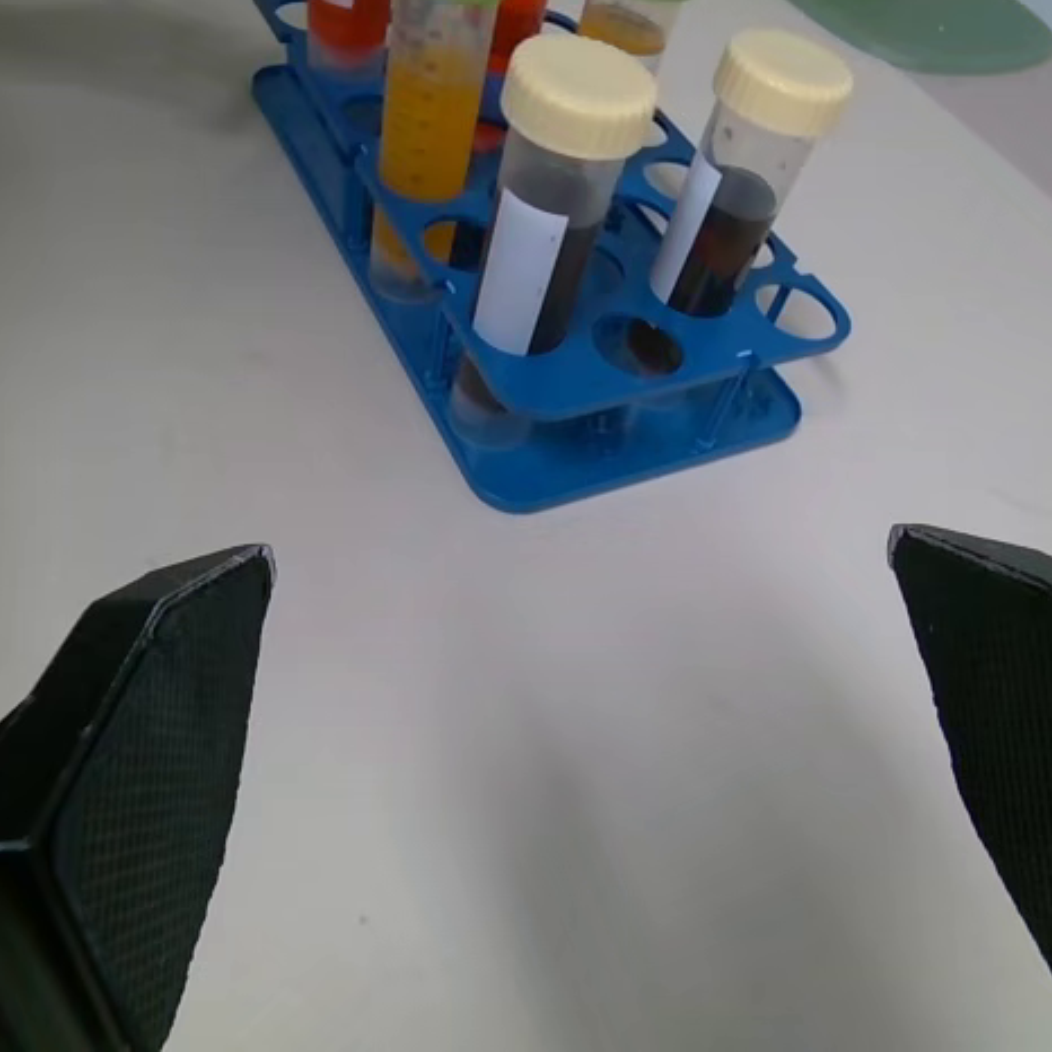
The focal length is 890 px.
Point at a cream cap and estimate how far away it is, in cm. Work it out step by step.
Position in the image: (576, 93)
Edge pixels: (505, 79), (650, 115)
Size in pixels = sqrt((650 - 505)**2 + (115 - 79)**2) = 149 px
Actual size ~ 3.3 cm
Depth = focal length * actual size / size in pixels = 890 * 3.3 / 149 = 19.7 cm
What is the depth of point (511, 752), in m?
0.223
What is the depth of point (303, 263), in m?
0.317
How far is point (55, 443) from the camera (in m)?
0.249
